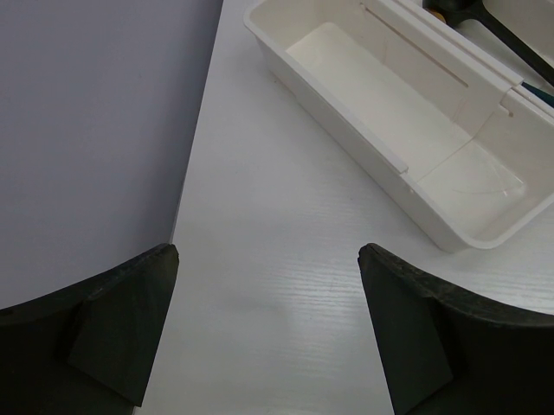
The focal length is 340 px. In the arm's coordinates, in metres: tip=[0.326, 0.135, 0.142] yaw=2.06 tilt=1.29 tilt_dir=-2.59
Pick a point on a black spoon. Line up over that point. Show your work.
Black spoon: at (456, 12)
Spot straight below the gripper: (307, 293)
Gap right in the image ≈ 0.142 m
Gap up in the image ≈ 0.225 m
Image right, in the arm's axes = (cos(yaw), sin(yaw)) = (cos(2.06), sin(2.06)) = (-0.470, 0.883)
Image up, in the arm's axes = (-sin(yaw), cos(yaw)) = (-0.883, -0.470)
Move = gap right × image right + gap up × image up = 0.142 × (-0.470, 0.883) + 0.225 × (-0.883, -0.470) = (-0.265, 0.020) m
Target = tip + move = (0.326, 0.135) + (-0.265, 0.020) = (0.061, 0.155) m
Length of the move = √((-0.265)² + 0.020²) = 0.266 m
Already lined up (within 0.02 m)? 0.266 ≥ 0.02, so no
